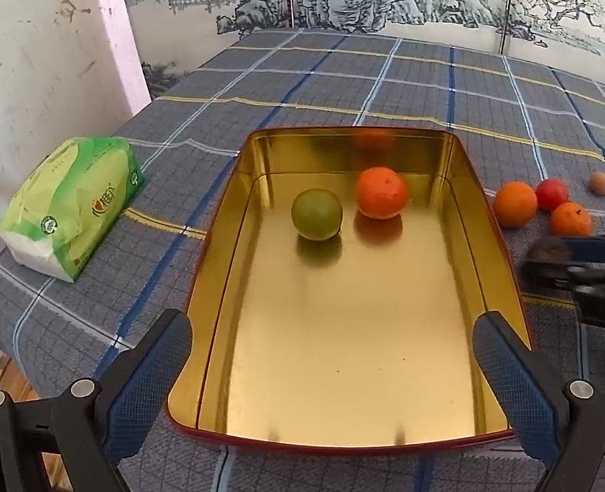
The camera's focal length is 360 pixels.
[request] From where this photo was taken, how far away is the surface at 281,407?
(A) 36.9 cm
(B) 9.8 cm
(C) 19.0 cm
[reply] C
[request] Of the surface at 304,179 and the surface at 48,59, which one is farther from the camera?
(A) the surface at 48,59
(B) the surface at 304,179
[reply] A
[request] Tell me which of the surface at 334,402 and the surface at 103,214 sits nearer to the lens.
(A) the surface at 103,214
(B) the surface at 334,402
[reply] B
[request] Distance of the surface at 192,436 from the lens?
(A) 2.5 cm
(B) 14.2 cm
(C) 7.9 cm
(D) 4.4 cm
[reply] B
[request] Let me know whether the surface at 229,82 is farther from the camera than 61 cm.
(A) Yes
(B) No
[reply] B
